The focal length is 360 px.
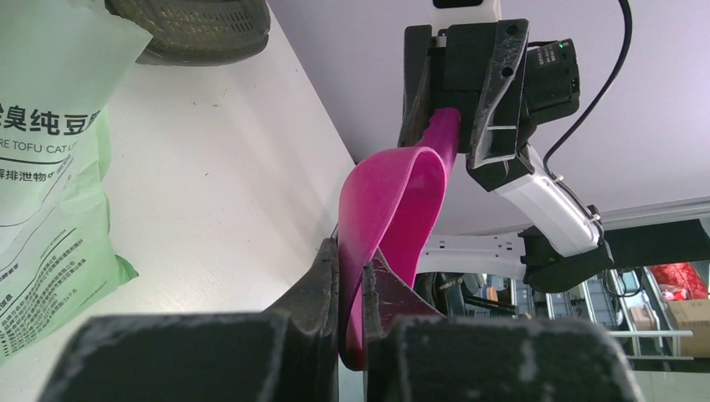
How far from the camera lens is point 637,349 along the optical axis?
3.415m

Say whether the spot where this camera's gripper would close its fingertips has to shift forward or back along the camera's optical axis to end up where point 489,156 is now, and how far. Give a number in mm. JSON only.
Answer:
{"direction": "forward", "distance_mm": 111}

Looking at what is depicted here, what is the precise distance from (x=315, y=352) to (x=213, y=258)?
0.465 meters

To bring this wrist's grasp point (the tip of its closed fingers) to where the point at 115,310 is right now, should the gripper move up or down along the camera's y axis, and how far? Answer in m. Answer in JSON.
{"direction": "down", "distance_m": 0.091}

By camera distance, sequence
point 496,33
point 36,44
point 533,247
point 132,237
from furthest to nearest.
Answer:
point 533,247, point 132,237, point 496,33, point 36,44

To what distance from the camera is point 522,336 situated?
3.3cm

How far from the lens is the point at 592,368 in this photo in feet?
0.101

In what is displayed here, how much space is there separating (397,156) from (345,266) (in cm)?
6.1

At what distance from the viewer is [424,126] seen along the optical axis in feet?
0.893

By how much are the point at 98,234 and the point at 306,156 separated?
43.6cm

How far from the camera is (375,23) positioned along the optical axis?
0.718 metres

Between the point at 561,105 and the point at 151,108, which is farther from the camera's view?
the point at 151,108

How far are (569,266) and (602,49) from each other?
41.0 centimetres

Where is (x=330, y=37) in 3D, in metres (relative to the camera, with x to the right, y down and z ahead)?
(-0.056, -0.349, 0.757)

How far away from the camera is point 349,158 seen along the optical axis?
845 millimetres

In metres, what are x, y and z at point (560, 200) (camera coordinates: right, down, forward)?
(0.252, -0.002, 0.443)

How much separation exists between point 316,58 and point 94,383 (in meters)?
0.837

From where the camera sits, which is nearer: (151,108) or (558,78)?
(558,78)

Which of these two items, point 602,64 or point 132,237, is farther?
point 602,64

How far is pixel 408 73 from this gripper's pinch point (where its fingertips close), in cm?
17.8

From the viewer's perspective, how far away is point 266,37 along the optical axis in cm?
54.7

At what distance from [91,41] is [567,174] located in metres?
0.865

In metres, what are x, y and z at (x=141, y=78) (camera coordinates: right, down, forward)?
(-0.261, -0.151, 0.433)

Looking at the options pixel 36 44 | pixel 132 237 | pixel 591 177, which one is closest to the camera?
pixel 36 44

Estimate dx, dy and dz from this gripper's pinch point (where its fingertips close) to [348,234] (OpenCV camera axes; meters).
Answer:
(-0.001, -0.006, -0.017)

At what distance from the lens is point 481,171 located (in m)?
0.389

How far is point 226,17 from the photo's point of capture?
1.558 feet
